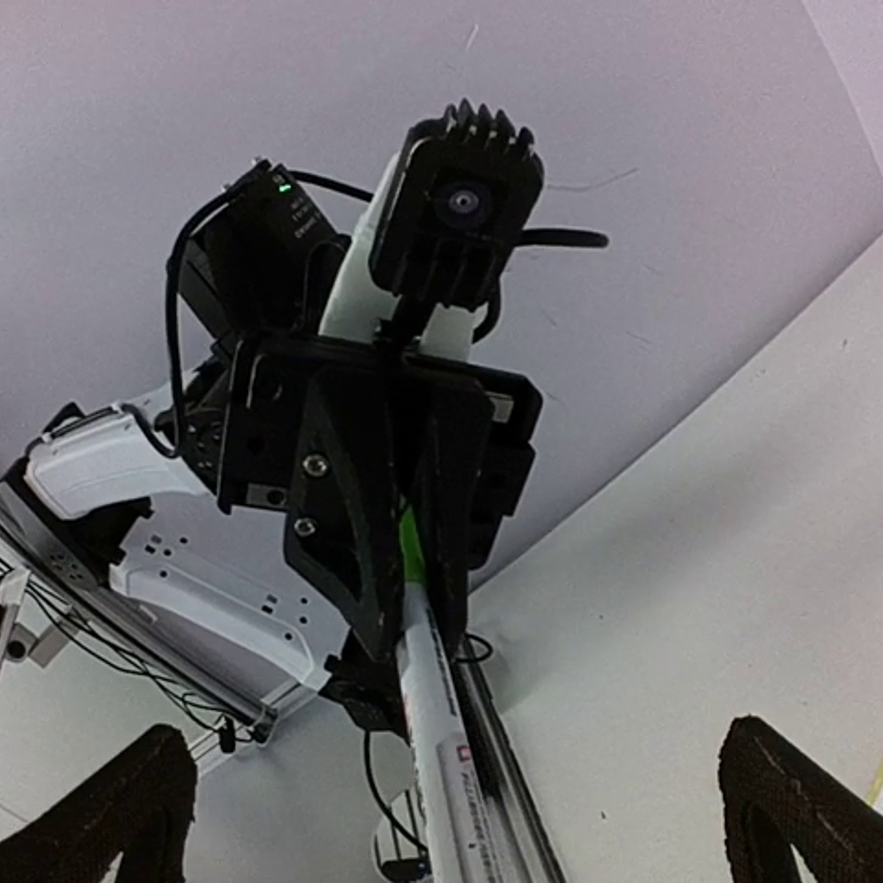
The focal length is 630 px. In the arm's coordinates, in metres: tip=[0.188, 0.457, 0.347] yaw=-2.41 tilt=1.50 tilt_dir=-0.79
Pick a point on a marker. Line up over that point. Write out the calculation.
Marker: at (440, 729)
Where the gripper would land: (471, 760)
Error right in the picture ~ -0.008 m
Error up in the picture ~ 0.010 m
Picture right, in the arm's axes = (cos(yaw), sin(yaw)) = (cos(-2.41), sin(-2.41)) = (-0.744, -0.668)
Picture up, in the arm's axes = (-sin(yaw), cos(yaw)) = (0.668, -0.744)
Move = error right * picture right + error up * picture up = -0.008 * (-0.744, -0.668) + 0.010 * (0.668, -0.744) = (0.013, -0.002) m
New position = tip + move = (0.188, 0.457) + (0.013, -0.002) = (0.201, 0.455) m
Distance to move = sqrt(0.013**2 + (-0.002)**2) = 0.013 m
Lined up before moving (within 0.02 m)? 0.013 < 0.02, so yes
